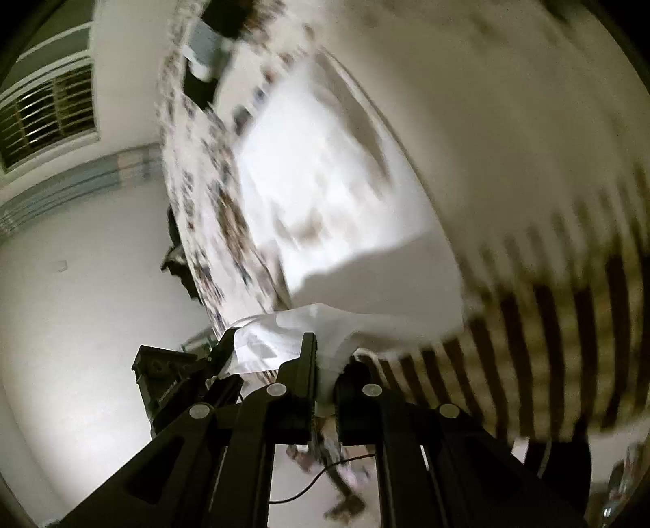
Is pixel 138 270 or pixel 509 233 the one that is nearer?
pixel 509 233

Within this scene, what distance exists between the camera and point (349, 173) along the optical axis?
176 mm

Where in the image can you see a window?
(48,118)

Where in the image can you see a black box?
[170,382]

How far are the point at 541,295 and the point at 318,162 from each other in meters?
0.188

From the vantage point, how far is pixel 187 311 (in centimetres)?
200.8

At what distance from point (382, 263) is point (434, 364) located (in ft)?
0.295

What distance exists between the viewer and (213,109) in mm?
327

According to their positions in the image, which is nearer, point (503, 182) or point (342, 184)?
point (503, 182)

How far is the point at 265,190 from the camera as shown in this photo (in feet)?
0.917

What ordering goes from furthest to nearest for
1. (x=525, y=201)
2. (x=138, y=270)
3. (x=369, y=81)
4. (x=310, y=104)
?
(x=138, y=270) > (x=310, y=104) > (x=369, y=81) > (x=525, y=201)

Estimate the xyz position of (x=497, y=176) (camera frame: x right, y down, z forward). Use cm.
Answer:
(8.5, -5.1, 9.6)

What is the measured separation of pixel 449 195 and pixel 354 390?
0.108 meters

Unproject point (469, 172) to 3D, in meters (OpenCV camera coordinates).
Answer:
(0.073, -0.055, 0.106)

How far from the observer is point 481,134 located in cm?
9.3

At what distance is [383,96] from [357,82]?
2.6 cm

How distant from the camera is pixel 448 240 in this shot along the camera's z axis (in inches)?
5.23

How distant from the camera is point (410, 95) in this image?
0.112 m

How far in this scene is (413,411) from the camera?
65 millimetres
